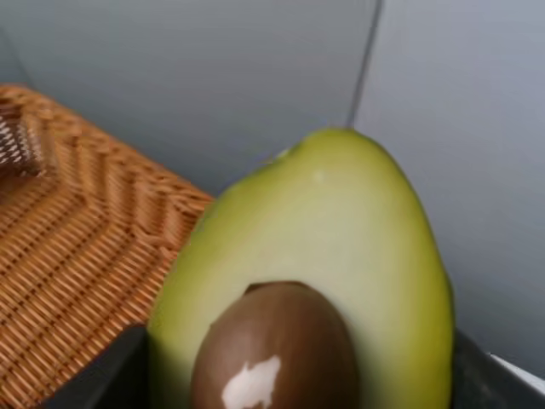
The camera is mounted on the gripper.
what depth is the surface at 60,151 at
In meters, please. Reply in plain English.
In camera coordinates, the surface at 60,151 has a depth of 0.39 m.
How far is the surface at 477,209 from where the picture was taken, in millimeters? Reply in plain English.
From the viewpoint of this photo, the surface at 477,209 is 423 mm away.
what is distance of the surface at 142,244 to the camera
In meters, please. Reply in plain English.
Along the camera's viewing axis, the surface at 142,244 is 0.38 m out.
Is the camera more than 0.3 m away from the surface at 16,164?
Yes.
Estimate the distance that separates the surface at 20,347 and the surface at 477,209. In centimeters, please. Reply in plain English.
From the surface at 20,347 to the surface at 477,209 it is 36 cm.
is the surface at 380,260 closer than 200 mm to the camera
Yes.
